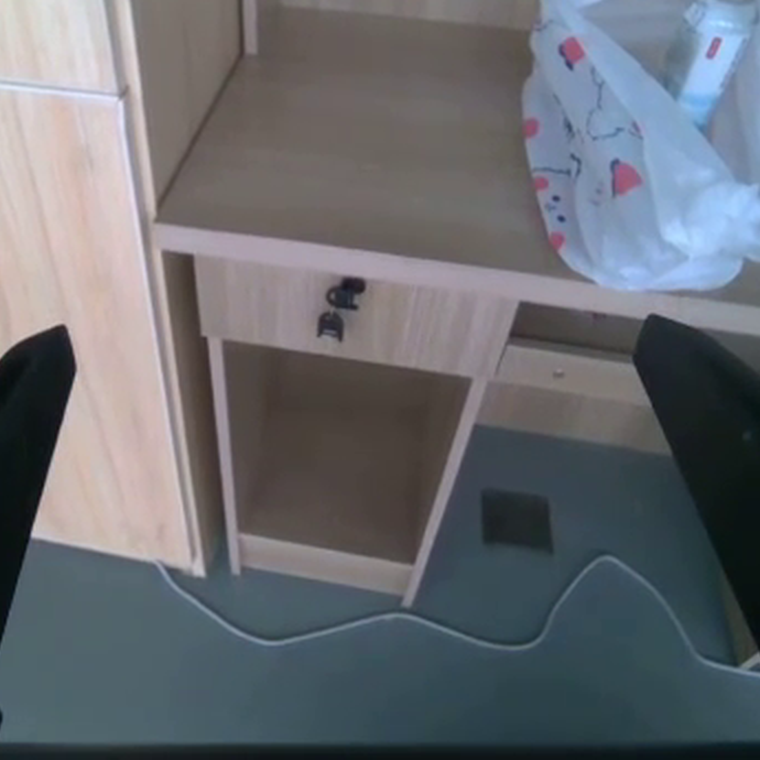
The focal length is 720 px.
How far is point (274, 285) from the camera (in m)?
0.60
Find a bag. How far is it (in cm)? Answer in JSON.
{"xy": [668, 205], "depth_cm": 45.5}
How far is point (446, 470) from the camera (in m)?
0.78
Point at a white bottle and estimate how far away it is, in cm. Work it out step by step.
Position in the image: (721, 14)
Edge pixels: (680, 23), (740, 51)
Span in the image = √((740 − 680)² + (51 − 23)²) = 66 px
Real span ≈ 4.7 cm
Depth = focal length × real span / span in the image = 720 × 4.7 / 66 = 51.3 cm
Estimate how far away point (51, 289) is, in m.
0.64
